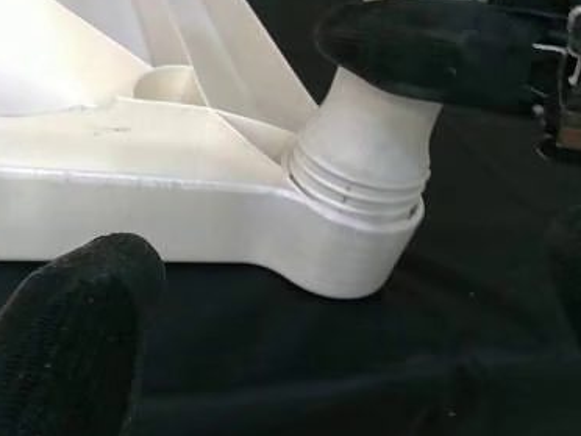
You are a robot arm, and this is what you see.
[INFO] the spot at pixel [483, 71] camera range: 16.9 centimeters.
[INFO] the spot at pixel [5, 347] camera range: 6.9 centimeters.
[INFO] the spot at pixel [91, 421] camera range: 7.1 centimeters.
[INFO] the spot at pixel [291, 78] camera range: 24.0 centimeters.
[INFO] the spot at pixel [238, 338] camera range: 20.5 centimeters.
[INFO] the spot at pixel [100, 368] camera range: 7.4 centimeters.
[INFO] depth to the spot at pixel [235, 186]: 20.7 centimeters.
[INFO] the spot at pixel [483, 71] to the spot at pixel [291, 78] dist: 8.9 centimeters.
